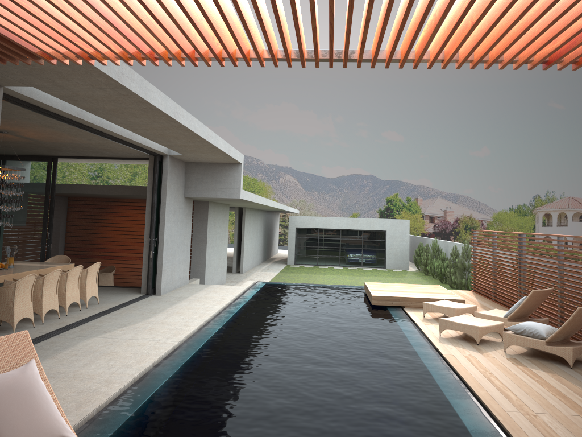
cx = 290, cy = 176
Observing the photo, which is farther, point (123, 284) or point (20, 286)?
point (123, 284)

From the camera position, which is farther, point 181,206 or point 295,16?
point 181,206

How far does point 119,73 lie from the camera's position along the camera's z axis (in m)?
5.48

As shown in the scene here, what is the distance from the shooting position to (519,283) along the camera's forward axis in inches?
428

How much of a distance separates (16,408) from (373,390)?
4.01 meters

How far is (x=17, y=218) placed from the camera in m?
12.8

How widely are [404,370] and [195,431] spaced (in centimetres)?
303

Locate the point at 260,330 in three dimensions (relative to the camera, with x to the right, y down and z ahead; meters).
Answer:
(-0.52, 2.56, 8.37)

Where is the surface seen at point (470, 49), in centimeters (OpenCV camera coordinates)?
(128, -90, 357)

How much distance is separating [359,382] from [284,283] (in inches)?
350

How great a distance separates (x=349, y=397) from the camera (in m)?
5.30

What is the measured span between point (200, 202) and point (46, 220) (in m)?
4.64

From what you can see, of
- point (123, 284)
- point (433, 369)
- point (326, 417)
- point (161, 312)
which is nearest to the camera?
point (326, 417)

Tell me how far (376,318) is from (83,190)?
842 centimetres

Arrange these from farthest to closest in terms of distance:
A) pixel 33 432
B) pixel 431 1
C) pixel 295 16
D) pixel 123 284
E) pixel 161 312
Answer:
pixel 123 284
pixel 161 312
pixel 295 16
pixel 431 1
pixel 33 432

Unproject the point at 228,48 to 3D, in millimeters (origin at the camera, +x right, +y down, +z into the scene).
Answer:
(-466, -954, 3759)

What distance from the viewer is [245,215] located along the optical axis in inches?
900

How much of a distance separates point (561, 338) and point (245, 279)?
14.7m

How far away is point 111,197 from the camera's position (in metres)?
15.9

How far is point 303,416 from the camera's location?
4769 millimetres

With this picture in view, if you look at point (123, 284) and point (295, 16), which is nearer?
point (295, 16)

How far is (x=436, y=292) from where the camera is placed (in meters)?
12.0

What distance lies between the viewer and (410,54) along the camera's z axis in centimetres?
393
